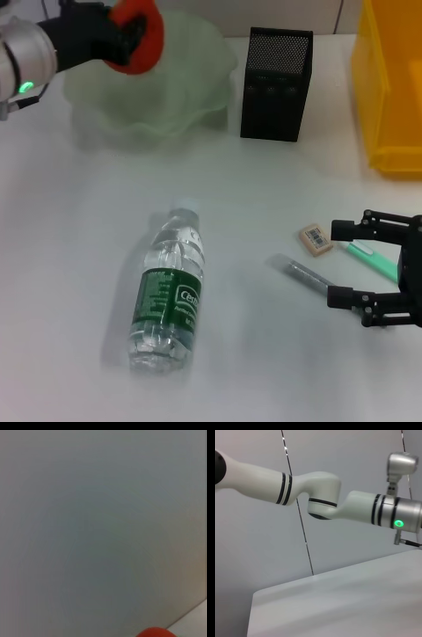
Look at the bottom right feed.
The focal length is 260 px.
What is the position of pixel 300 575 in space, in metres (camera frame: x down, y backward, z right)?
(0.139, -0.874, -0.059)

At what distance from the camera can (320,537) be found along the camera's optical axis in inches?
34.50

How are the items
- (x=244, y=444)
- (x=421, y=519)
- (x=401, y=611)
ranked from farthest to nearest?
(x=244, y=444) > (x=401, y=611) > (x=421, y=519)

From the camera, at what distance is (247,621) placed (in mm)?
853

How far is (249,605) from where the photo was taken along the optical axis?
84.8cm

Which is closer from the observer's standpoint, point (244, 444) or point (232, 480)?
point (232, 480)

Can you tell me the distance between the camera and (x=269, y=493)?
470 millimetres

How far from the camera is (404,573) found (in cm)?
73.3

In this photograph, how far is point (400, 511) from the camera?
443mm

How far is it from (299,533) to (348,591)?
0.272 metres

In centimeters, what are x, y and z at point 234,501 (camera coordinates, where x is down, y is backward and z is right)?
(-9.6, -80.2, -25.0)

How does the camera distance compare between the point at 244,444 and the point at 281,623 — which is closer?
the point at 281,623

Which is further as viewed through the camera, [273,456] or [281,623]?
[273,456]

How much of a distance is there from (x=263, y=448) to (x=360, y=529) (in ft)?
1.334

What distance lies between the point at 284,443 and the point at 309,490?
37.9 cm

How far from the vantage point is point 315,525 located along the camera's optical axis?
2.845ft

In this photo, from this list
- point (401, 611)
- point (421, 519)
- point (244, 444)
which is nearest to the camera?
point (421, 519)

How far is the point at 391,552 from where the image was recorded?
935 mm

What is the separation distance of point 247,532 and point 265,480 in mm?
389

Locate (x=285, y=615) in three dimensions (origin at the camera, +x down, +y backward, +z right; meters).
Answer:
(0.191, -0.613, -0.077)

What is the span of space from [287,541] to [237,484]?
41.5 centimetres

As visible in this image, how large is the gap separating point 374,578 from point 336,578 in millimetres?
119

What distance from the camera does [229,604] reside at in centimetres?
83.4
